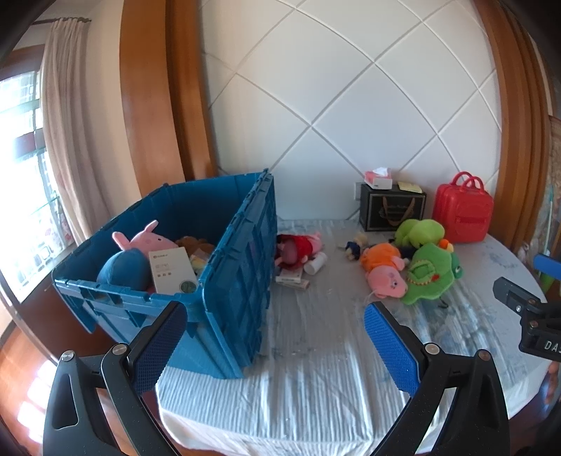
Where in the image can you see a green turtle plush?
(431, 274)

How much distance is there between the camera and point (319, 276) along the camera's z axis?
2.176 ft

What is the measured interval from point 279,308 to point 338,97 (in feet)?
2.70

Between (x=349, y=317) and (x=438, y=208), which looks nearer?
(x=349, y=317)

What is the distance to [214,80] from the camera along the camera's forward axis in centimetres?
75.2

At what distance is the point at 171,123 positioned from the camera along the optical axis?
0.76 m

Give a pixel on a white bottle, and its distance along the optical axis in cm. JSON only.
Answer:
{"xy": [316, 263], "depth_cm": 66.8}

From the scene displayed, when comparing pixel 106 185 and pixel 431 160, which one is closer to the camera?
pixel 431 160

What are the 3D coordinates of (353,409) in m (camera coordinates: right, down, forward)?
(0.151, 0.335, 0.298)

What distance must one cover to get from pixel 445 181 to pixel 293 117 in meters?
0.79

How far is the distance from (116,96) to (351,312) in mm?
1614

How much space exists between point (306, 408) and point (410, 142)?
101.9cm

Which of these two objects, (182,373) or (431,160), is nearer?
(182,373)

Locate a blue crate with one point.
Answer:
[238, 267]

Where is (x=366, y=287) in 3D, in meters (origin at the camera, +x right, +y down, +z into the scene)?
(0.270, 0.154, 0.591)

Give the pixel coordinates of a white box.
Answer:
(172,270)

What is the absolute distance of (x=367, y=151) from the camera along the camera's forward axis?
0.83 m

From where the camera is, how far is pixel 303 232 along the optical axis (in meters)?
0.92

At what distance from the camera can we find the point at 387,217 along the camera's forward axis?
0.83 metres

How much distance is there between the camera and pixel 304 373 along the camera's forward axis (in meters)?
0.39

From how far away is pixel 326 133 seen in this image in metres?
0.82
